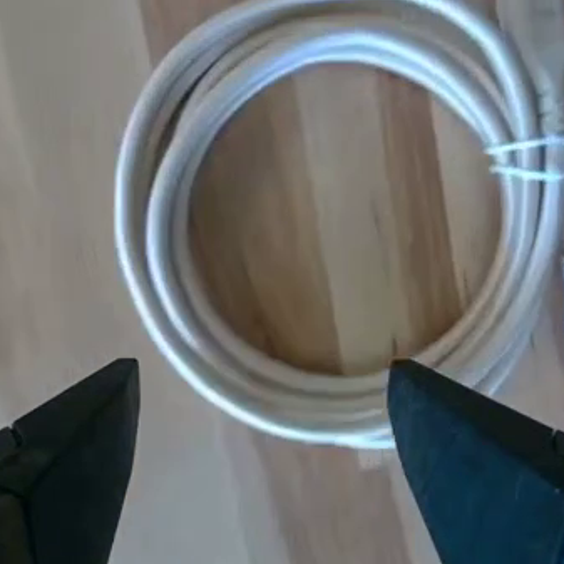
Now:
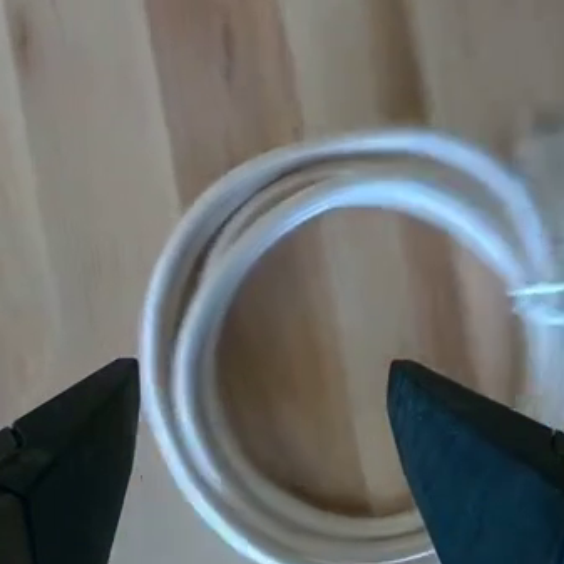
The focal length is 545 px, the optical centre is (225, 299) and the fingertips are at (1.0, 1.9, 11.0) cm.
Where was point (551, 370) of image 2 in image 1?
[526, 235]
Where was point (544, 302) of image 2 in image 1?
[520, 161]
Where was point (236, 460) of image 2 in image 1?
[209, 321]
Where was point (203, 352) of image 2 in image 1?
[175, 211]
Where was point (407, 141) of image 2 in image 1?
out of view
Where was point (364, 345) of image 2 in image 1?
[338, 201]
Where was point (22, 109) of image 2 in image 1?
out of view
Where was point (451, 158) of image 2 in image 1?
[428, 4]
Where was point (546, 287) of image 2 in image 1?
[522, 145]
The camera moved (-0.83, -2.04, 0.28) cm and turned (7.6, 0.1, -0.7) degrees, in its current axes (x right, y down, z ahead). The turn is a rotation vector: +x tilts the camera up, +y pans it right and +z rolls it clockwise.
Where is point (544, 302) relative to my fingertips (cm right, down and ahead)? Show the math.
In image 1: (520, 161)
Lens distortion: small
Without the rotation = (520, 161) rotated by (-7.6, -0.1, 0.7) degrees = (513, 239)
Disparity in y = 239 - 302 = -63 px
Pixels from centre = 239 - 299 = -60 px
Depth = (focal length * move down - pixels from centre * move ahead) / disparity = (545 * (-2.04) - (-60) * 0.28) / (-63) = (-1111.8 - (-16.8)) / (-63) = -1095 / (-63) = 17.4 cm
Right of the camera ≈ 10.4 cm
Down from the camera ≈ 0.1 cm
From the fingertips = (right, down, depth) - fingertips = (10.4, 0.1, 17.4) - (1.0, 1.9, 11.0) = (9.4, -1.8, 6.4) cm
Would closing now pinch that exact spot? no
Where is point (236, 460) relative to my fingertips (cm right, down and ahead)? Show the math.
In image 1: (209, 321)
Lens distortion: small
Without the rotation = (209, 321) rotated by (-7.6, -0.1, 0.7) degrees = (207, 394)
Disparity in y = 394 - 460 = -66 px
Pixels from centre = 394 - 299 = 95 px
Depth = (focal length * move down - pixels from centre * move ahead) / disparity = (545 * (-2.04) - 95 * 0.28) / (-66) = (-1111.8 - 26.6) / (-66) = -1138.4 / (-66) = 17.2 cm
Right of the camera = (x - centre x) * depth / focal length = (236 - 225) * 17.2 / 545 = 0.3 cm
Down from the camera = (y - centre y) * depth / focal length = (460 - 299) * 17.2 / 545 = 5.1 cm
From the fingertips = (right, down, depth) - fingertips = (0.3, 5.1, 17.2) - (1.0, 1.9, 11.0) = (-0.7, 3.2, 6.2) cm
Would closing now pinch that exact spot? no
